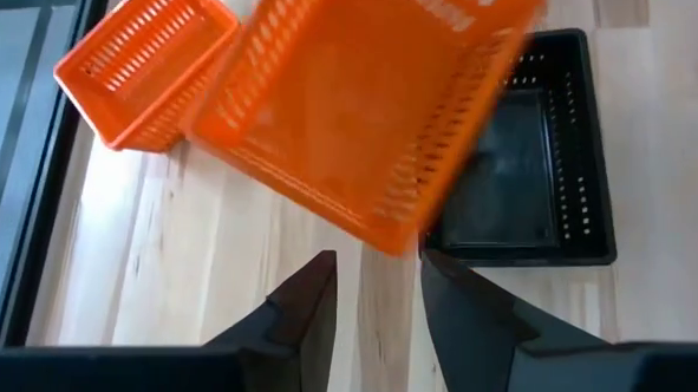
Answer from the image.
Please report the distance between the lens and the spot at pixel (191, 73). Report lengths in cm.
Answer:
32.0 cm
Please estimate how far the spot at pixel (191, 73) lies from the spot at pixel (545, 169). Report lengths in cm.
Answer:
29.7 cm
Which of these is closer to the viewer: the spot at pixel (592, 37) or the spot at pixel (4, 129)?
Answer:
the spot at pixel (592, 37)
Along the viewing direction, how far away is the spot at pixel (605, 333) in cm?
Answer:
26.7 cm
